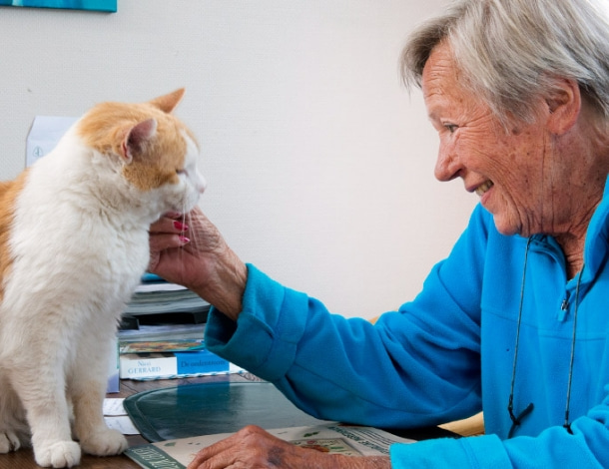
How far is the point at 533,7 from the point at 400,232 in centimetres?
122

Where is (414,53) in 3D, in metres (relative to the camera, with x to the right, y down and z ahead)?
(0.16, -0.26, 1.07)

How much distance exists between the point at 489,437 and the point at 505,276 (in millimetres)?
384

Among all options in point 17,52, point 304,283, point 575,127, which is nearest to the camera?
point 575,127

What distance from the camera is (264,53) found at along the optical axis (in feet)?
6.27

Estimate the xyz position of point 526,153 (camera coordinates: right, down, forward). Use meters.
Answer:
(0.29, -0.11, 0.97)

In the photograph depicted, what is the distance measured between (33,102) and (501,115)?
3.89ft

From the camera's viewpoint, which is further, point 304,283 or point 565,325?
point 304,283

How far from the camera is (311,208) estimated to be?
2006 millimetres

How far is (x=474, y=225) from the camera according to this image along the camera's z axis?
118cm

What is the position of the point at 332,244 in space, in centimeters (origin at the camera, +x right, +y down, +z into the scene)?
(8, 3, 204)

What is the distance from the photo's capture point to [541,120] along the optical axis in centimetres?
95

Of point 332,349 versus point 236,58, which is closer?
point 332,349

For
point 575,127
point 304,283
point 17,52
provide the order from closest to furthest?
point 575,127, point 17,52, point 304,283

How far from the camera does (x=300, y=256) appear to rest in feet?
6.58

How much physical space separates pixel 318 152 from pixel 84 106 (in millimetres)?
618

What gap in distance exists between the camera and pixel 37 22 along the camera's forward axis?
1.70 metres

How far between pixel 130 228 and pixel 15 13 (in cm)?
101

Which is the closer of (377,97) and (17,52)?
(17,52)

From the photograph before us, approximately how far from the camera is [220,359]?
1392 mm

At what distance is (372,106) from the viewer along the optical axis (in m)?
2.04

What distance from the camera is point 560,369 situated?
997mm

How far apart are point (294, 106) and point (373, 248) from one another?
0.46m
